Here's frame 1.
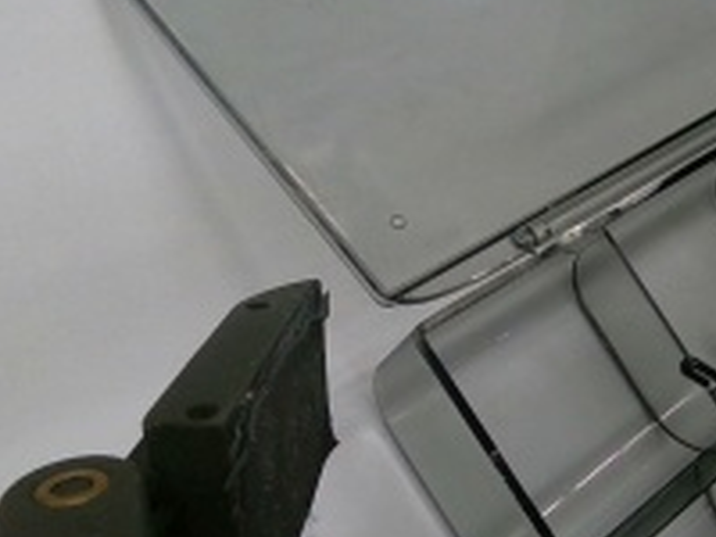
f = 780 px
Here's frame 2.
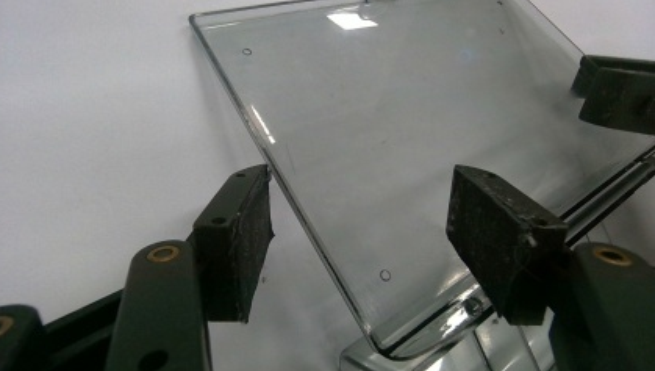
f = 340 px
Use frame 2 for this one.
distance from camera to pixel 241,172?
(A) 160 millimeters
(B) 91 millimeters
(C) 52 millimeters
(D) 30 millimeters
(B)
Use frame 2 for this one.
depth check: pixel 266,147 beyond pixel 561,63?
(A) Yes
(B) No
(B)
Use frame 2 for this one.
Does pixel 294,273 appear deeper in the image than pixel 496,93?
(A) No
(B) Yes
(A)
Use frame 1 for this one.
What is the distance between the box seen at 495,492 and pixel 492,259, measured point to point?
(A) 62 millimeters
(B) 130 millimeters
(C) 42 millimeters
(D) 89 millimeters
(C)
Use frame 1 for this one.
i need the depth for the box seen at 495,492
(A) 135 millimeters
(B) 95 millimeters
(A)
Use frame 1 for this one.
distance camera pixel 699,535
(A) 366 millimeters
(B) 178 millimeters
(B)
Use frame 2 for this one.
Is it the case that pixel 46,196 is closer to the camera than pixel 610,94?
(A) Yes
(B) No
(A)
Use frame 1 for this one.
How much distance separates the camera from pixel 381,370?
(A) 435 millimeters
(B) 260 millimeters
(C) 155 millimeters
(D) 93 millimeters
(C)
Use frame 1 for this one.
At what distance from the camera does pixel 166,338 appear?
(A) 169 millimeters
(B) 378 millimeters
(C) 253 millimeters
(A)
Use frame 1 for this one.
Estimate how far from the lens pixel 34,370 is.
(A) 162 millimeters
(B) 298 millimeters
(A)
